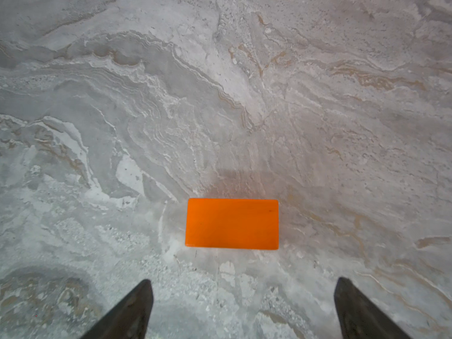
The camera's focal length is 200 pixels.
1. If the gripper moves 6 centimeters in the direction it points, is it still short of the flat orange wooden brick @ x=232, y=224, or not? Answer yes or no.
no
